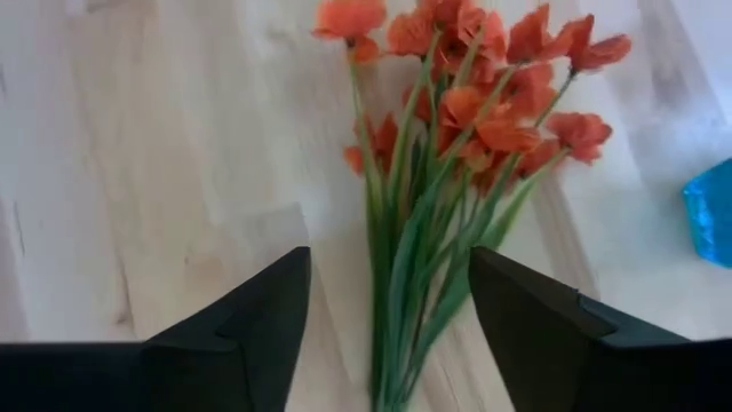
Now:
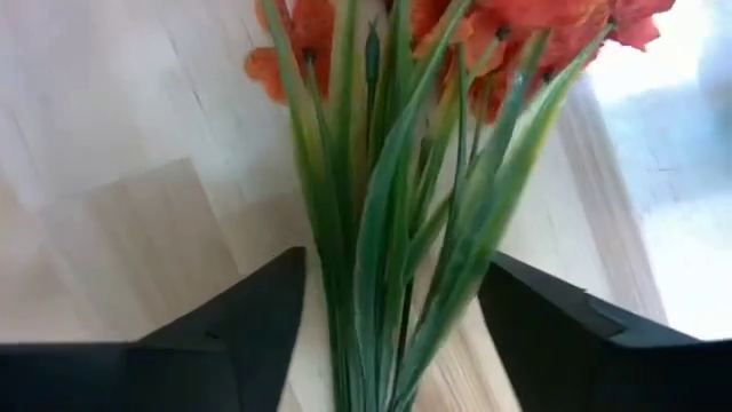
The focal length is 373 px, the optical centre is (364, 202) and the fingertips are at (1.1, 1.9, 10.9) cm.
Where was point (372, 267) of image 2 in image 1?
[401, 279]
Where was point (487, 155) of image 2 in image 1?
[479, 217]
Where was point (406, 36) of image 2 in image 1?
[434, 149]
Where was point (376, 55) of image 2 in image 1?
[418, 154]
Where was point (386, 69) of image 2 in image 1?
[421, 164]
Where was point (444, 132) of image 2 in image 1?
[453, 202]
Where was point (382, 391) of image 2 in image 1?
[401, 361]
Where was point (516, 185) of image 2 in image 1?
[497, 240]
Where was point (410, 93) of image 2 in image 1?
[433, 179]
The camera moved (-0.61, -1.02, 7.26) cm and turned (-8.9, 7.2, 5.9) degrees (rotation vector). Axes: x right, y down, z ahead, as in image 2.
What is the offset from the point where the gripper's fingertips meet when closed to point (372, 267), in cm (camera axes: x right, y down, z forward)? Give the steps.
In image 1: (401, 279)
Lens distortion: small
Corrected for the turn = (401, 279) rotated by (8.9, -7.2, -5.9) degrees = (358, 218)
Shift in y = 218 - 267 = -49 px
Pixels from centre = 218 - 202 = 16 px
Depth = (focal length × move down - pixels from centre × move ahead) / shift = (373 × (-1.02) - 16 × 7.26) / (-49) = (-380.46 - 116.16) / (-49) = -496.62 / (-49) = 10.1 cm
Right of the camera = (x - centre x) × depth / focal length = (372 - 364) × 10.1 / 373 = 0.2 cm
Down from the camera = (y - centre y) × depth / focal length = (267 - 202) × 10.1 / 373 = 1.8 cm
Offset = (right, down, depth) - fingertips = (0.2, 1.8, 10.1) - (1.1, 1.9, 10.9) = (-0.9, -0.1, -0.8) cm
Would the fingertips close on that exact spot? yes
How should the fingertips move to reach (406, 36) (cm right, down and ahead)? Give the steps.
In image 1: (434, 149)
Lens distortion: small
Corrected for the turn = (434, 149) rotated by (8.9, -7.2, -5.9) degrees = (379, 85)
Shift in y = 85 - 36 = 49 px
Pixels from centre = 85 - 202 = -117 px
Depth = (focal length × move down - pixels from centre × move ahead) / shift = (373 × (-1.02) - (-117) × 7.26) / 49 = (-380.46 - (-849.42)) / 49 = 468.96 / 49 = 9.6 cm
Right of the camera = (x - centre x) × depth / focal length = (406 - 364) × 9.6 / 373 = 1.1 cm
Down from the camera = (y - centre y) × depth / focal length = (36 - 202) × 9.6 / 373 = -4.3 cm
Offset = (right, down, depth) - fingertips = (1.1, -4.3, 9.6) - (1.1, 1.9, 10.9) = (0.0, -6.2, -1.3) cm
Would the fingertips close on that exact spot? no
